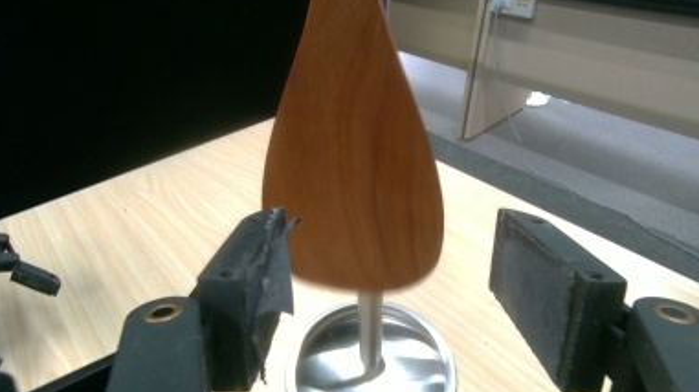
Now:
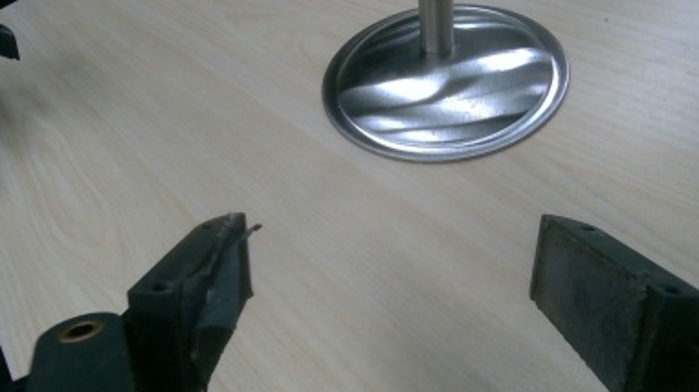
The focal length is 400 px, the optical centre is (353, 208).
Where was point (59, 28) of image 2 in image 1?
[83, 243]
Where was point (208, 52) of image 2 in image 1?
hidden
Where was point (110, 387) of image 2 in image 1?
on the gripper
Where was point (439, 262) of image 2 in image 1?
out of view
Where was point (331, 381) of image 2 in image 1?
out of view
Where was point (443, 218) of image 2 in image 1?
out of view
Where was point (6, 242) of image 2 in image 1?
out of view
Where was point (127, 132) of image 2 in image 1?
hidden
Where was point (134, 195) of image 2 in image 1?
out of view
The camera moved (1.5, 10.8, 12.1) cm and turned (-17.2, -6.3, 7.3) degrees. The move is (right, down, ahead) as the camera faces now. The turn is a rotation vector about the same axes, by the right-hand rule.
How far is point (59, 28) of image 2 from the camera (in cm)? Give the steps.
Same point in image 1: (83, 243)
Lens distortion: small
With the camera's turn undone = (83, 243) rotated by (17.2, 6.3, -7.3) degrees = (140, 153)
Shift in y = 153 − 28 = 125 px
Pixels from centre = 153 − 208 = -55 px
Depth = (focal length × move down − pixels from centre × move ahead) ÷ shift = (400 × 10.8 − (-55) × 12.1) ÷ 125 = (4320 − (-665.5)) ÷ 125 = 4985.5 ÷ 125 = 39.9 cm
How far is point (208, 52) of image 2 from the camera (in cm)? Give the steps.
Same point in image 1: hidden, so can't triangulate
Depth by eye ≈ 30.9 cm
